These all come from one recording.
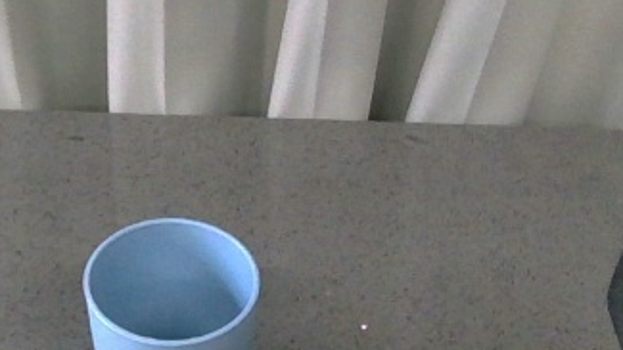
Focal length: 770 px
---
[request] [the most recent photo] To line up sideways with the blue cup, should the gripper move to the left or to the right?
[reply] left
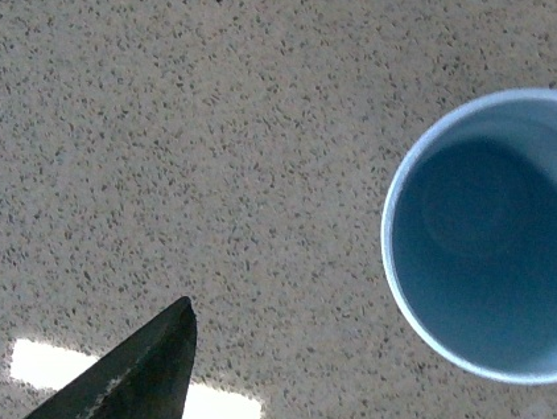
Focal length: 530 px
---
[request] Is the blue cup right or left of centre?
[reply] right
